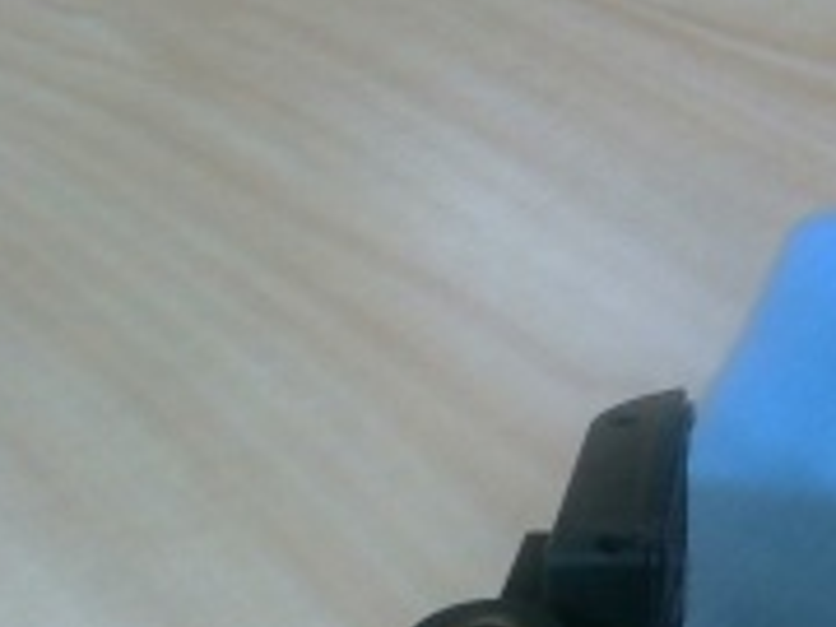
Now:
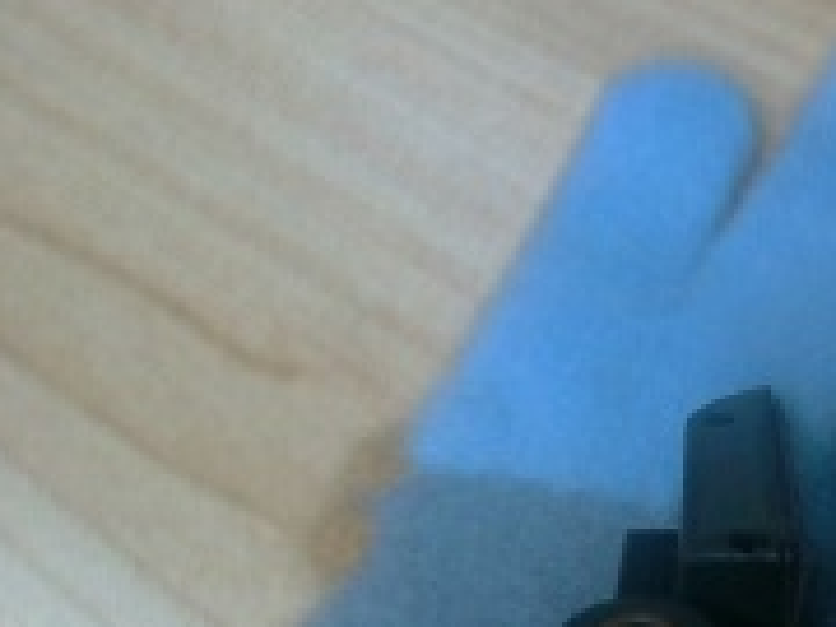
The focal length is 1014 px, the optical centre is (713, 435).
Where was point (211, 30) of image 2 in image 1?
[548, 162]
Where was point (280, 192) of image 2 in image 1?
[591, 269]
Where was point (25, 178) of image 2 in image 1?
[421, 250]
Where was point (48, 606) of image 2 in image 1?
[423, 526]
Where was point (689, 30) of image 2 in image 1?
out of view
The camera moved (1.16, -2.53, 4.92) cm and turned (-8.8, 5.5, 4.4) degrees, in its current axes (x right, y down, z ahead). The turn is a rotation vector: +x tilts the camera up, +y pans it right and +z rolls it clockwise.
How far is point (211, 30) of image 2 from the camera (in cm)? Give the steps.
In image 1: (548, 162)
Lens distortion: small
Without the rotation = (548, 162) rotated by (8.8, -5.5, -4.4) degrees = (405, -3)
Disparity in x = 405 - 211 = 194 px
Pixels from centre = 405 - 713 = -308 px
Depth = (focal length * move right - pixels from centre * move ahead) / disparity = (1014 * 1.16 - (-308) * 4.92) / 194 = (1176.24 - (-1515.36)) / 194 = 2691.6 / 194 = 13.9 cm
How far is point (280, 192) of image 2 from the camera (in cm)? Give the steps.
In image 1: (591, 269)
Lens distortion: small
Without the rotation = (591, 269) rotated by (8.8, -5.5, -4.4) degrees = (465, 114)
Disparity in x = 465 - 280 = 185 px
Pixels from centre = 465 - 713 = -248 px
Depth = (focal length * move right - pixels from centre * move ahead) / disparity = (1014 * 1.16 - (-248) * 4.92) / 185 = (1176.24 - (-1220.16)) / 185 = 2396.4 / 185 = 13.0 cm
